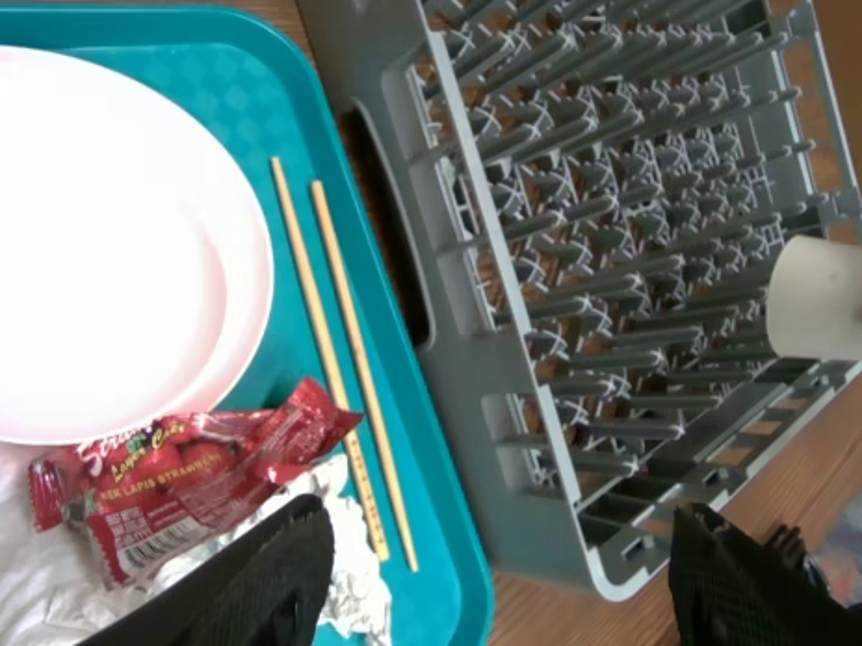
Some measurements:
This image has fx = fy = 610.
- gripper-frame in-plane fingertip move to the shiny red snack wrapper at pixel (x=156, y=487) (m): 0.15 to the left; 0.11 down
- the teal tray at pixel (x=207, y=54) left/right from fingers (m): 0.16 to the left
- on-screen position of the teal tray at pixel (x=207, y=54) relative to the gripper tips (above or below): above
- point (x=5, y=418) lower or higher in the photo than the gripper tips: higher
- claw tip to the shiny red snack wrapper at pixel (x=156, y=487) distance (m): 0.22
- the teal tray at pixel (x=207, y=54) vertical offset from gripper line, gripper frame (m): 0.06 up
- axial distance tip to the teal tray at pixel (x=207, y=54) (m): 0.28
